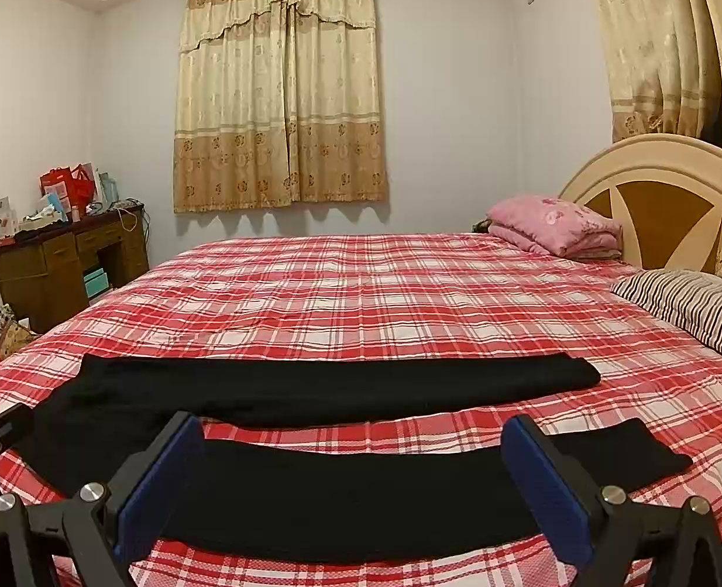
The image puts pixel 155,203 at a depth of 2.40 metres.
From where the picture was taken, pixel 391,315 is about 0.75 metres away.
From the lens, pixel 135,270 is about 2.30 metres away.
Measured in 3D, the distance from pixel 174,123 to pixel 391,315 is 2.46 metres.
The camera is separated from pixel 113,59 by 2.00 metres.
